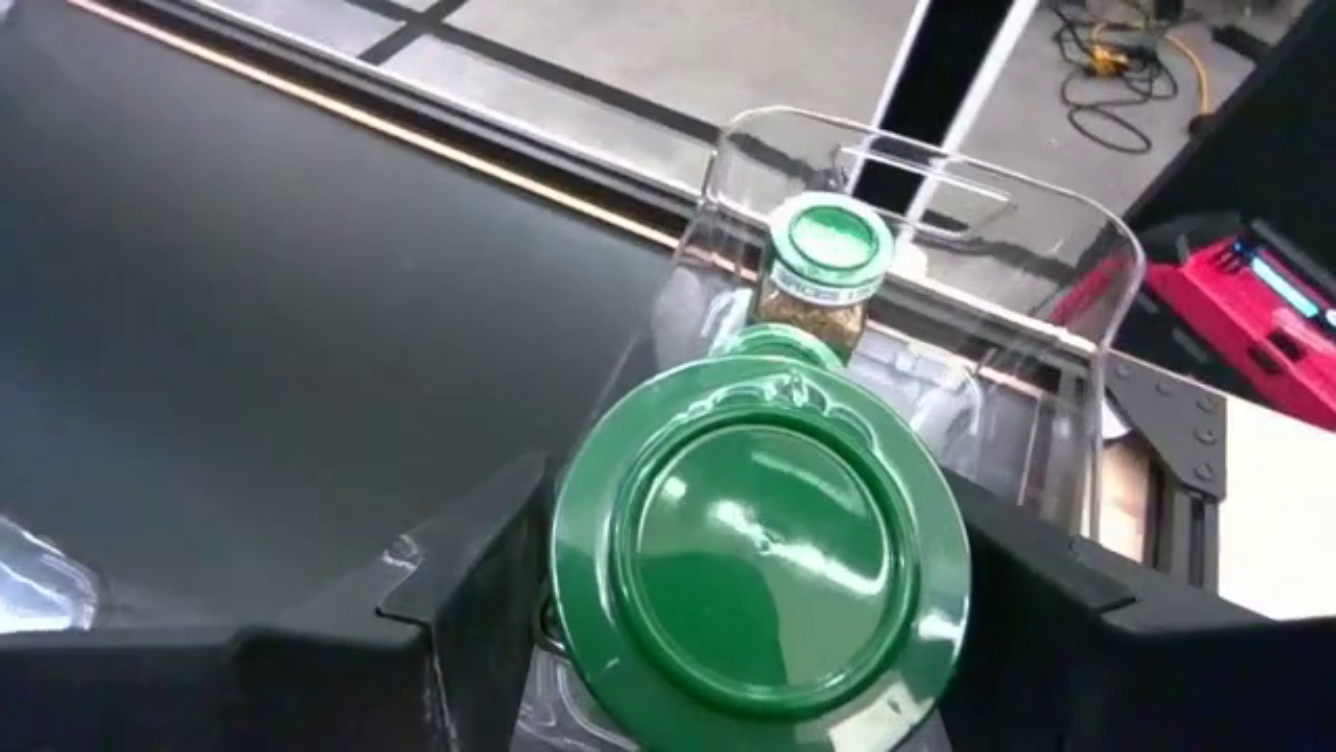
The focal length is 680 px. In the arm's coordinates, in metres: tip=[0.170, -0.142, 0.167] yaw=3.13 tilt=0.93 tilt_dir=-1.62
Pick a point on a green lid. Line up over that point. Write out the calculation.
Green lid: pixel (762, 531)
Spot straight below the gripper: (733, 488)
Gap right in the image ≈ -0.001 m
Gap up in the image ≈ -0.018 m
Image right, in the arm's axes = (cos(yaw), sin(yaw)) = (cos(3.13), sin(3.13)) = (-1.000, 0.012)
Image up, in the arm's axes = (-sin(yaw), cos(yaw)) = (-0.012, -1.000)
Move = gap right × image right + gap up × image up = -0.001 × (-1.000, 0.012) + (-0.018) × (-0.012, -1.000) = (0.001, 0.018) m
New position = tip + move = (0.170, -0.142) + (0.001, 0.018) = (0.171, -0.124) m
Distance to move = √(0.001² + 0.018²) = 0.018 m
Lined up before moving (within 0.02 m)? 0.018 < 0.02, so yes
